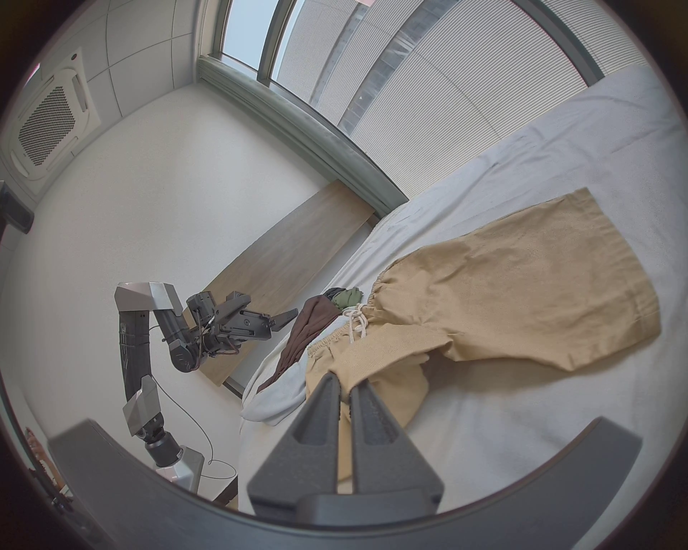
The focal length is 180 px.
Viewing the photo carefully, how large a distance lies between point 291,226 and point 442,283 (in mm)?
1007

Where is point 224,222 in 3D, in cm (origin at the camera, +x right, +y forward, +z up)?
(-73.2, 99.2, 32.8)

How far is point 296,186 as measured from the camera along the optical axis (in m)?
1.249

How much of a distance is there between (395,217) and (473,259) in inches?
35.31

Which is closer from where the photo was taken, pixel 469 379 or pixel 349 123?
pixel 469 379

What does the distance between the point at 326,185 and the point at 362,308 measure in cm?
124.0

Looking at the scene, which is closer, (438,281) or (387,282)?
(438,281)

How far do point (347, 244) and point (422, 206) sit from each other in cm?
59.4

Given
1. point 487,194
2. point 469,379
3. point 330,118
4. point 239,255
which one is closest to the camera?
point 469,379

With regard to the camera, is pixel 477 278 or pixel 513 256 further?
pixel 477 278

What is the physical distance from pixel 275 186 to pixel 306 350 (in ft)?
3.833

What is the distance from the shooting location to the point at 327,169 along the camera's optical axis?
1290mm

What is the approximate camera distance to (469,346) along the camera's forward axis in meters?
0.149

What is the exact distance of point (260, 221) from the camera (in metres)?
1.086

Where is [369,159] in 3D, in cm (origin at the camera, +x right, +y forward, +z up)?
(19.0, 119.6, 84.3)

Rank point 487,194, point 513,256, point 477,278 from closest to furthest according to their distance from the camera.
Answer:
point 513,256 < point 477,278 < point 487,194

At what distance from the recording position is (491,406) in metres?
0.111

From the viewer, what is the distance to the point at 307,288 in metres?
1.054

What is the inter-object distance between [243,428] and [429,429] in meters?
0.623

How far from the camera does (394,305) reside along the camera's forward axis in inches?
12.15

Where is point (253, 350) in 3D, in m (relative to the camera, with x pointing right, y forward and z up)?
(-0.473, 0.871, -0.389)

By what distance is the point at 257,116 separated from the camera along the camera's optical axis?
1.197 metres

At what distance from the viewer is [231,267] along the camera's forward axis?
913 mm
